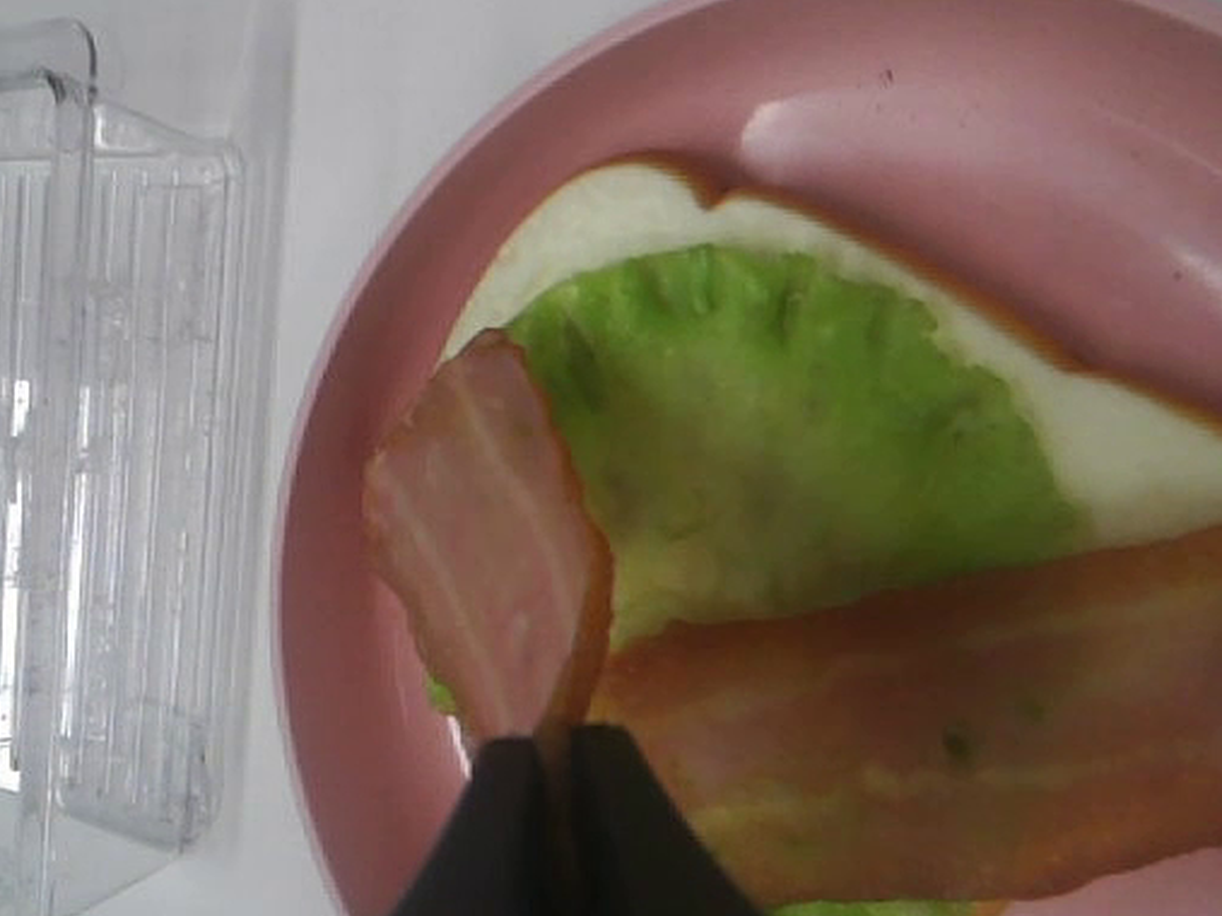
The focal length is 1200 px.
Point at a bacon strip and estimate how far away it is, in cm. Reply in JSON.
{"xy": [1023, 731], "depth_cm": 16.2}
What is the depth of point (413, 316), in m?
0.227
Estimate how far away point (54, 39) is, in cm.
31.2
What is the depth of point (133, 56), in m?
0.296
